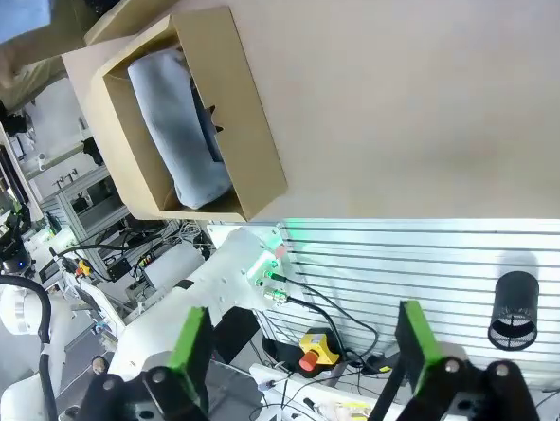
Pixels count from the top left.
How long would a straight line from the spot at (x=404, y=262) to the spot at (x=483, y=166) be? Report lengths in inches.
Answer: 9.7 inches
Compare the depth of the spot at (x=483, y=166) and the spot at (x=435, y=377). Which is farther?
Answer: the spot at (x=483, y=166)
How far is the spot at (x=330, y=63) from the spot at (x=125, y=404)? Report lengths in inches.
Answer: 12.8 inches
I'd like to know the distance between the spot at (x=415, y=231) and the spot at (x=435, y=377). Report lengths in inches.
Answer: 16.1 inches
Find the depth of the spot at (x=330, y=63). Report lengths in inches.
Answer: 12.5 inches
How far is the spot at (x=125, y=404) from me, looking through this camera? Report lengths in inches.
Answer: 3.4 inches
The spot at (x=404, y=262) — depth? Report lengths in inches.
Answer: 20.0 inches
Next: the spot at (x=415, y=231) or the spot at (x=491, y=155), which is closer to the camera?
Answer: the spot at (x=491, y=155)
